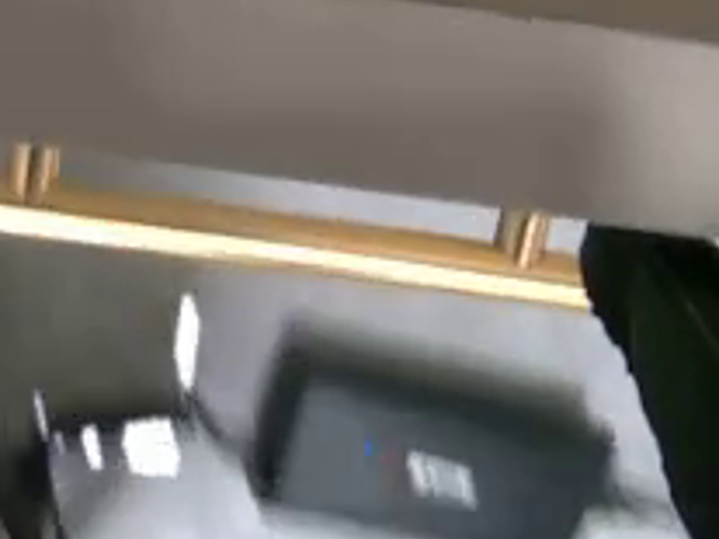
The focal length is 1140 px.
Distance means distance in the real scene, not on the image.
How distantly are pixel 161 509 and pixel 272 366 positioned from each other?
0.116 m

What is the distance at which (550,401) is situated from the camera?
74.2 centimetres

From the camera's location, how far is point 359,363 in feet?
2.310

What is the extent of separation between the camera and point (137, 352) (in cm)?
66.9

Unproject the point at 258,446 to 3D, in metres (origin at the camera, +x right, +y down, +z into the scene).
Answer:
(-0.064, 0.109, 0.706)

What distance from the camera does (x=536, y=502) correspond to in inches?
29.99

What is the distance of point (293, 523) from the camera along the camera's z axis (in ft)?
2.396

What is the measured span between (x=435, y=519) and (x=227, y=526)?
0.431 feet

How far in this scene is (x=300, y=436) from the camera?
0.706 metres

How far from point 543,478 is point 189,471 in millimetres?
221

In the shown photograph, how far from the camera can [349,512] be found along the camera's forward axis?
28.82 inches

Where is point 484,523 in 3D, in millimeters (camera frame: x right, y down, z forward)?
(73, 160, 758)

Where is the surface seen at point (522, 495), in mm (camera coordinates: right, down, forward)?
(96, 142, 758)

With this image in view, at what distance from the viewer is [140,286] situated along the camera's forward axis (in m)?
0.660

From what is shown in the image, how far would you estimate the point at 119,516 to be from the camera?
2.303 ft
